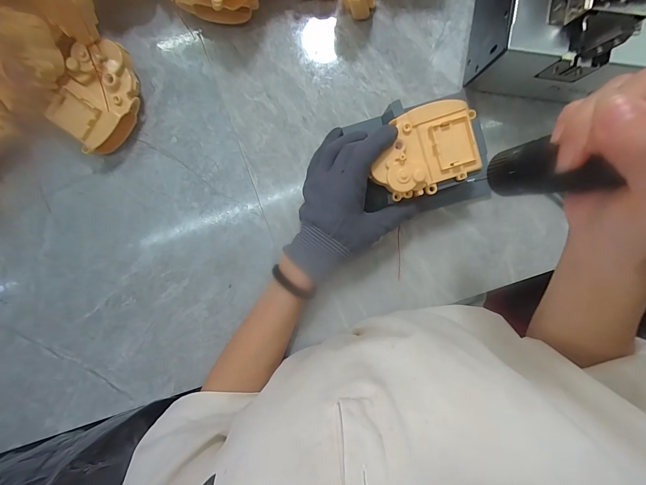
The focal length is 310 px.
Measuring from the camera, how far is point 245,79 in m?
0.332

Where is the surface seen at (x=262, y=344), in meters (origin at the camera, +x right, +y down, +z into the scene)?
(-0.059, 0.099, 0.300)

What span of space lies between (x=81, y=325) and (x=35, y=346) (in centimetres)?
6.6

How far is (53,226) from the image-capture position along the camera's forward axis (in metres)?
0.344

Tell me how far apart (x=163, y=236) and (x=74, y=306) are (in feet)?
0.415

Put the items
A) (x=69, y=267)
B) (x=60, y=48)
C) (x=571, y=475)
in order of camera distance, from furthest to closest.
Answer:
(x=69, y=267)
(x=60, y=48)
(x=571, y=475)

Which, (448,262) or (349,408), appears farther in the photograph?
(448,262)

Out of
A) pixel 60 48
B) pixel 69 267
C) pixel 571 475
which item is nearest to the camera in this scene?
pixel 571 475

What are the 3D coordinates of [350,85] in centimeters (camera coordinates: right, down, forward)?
(3.0, -16.7, 33.1)

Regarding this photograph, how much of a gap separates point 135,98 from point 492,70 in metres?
0.365

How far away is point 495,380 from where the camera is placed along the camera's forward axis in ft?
0.640

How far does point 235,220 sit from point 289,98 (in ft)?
0.473

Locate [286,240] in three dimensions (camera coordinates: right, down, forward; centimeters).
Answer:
(-4.0, -0.2, 34.4)

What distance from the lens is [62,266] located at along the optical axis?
1.136 ft

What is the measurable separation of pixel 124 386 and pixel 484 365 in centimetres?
37.7

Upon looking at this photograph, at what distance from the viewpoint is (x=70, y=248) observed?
13.59 inches

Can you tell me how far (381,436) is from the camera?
17.0 centimetres

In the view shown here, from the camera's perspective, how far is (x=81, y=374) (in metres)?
0.357

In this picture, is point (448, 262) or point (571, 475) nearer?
point (571, 475)

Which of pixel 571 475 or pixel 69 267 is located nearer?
pixel 571 475

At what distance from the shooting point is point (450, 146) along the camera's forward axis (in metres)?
0.279

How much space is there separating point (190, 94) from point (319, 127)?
5.62 inches

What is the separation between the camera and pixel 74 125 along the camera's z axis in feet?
1.017
